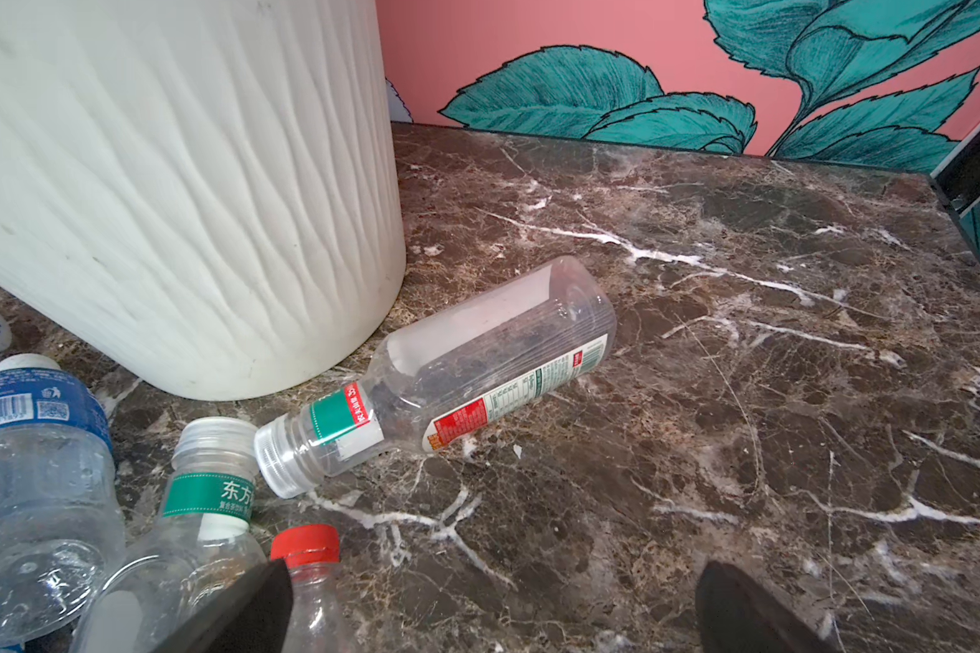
Prompt: Relative to the red-capped bottle at <306, 544>, is steering to the left a move away from or toward it?
Response: toward

Prompt: If the image were rotated a full 360 degrees, which side would the bin at <156, 154> be on, left or right?
Response: left

